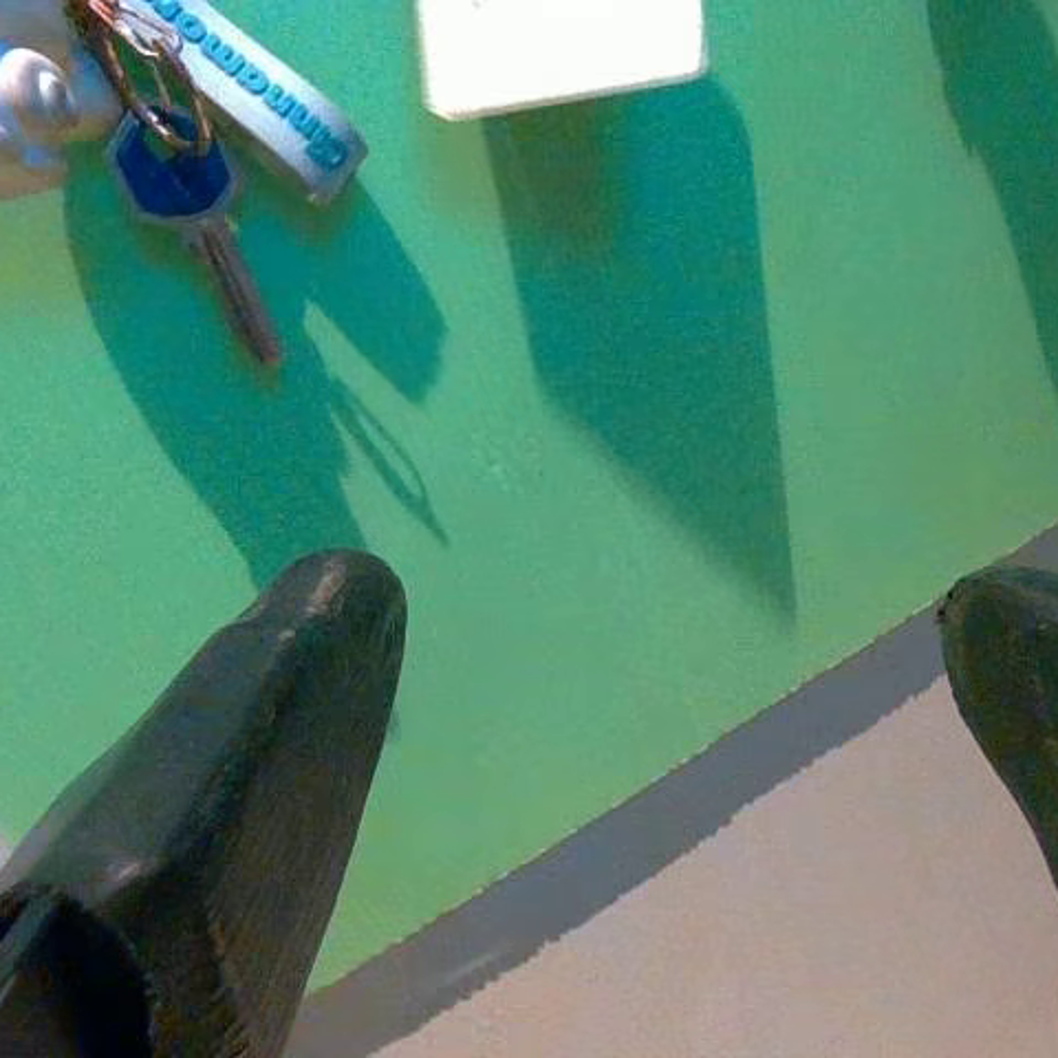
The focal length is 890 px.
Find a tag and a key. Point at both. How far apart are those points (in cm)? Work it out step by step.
Tag: at (272, 104), depth: about 15.6 cm
Key: at (179, 188), depth: about 15.6 cm
Gap in the image plane: about 2.2 cm
Depth gap = 15.6 - 15.6 = 0.0 cm
Total distance = sqrt(gap in the image plane^2 + depth gap^2) = sqrt(2.2^2 + 0.0^2) = 2.2 cm
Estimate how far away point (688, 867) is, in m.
0.349
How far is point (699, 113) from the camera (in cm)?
21.5
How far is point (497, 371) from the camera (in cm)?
21.7
